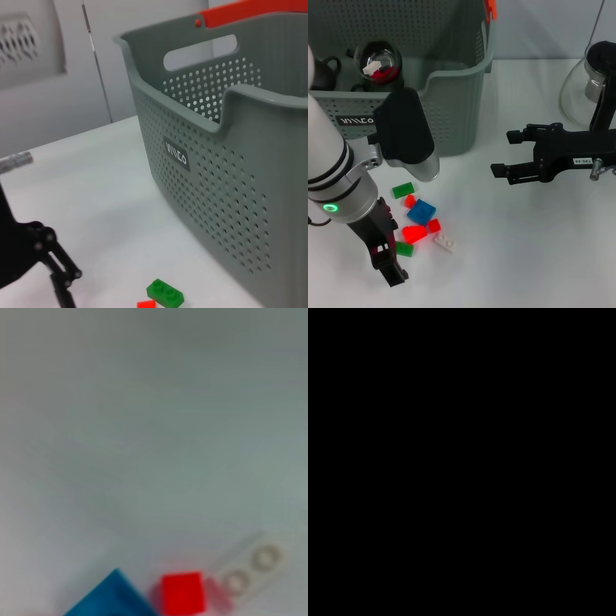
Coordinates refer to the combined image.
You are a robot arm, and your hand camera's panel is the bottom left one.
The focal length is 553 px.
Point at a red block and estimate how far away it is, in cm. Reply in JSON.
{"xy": [181, 594], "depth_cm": 20.9}
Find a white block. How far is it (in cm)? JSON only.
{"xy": [250, 571], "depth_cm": 21.5}
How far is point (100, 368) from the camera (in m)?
0.239
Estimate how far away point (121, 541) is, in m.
0.223
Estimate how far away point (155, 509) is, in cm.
22.7
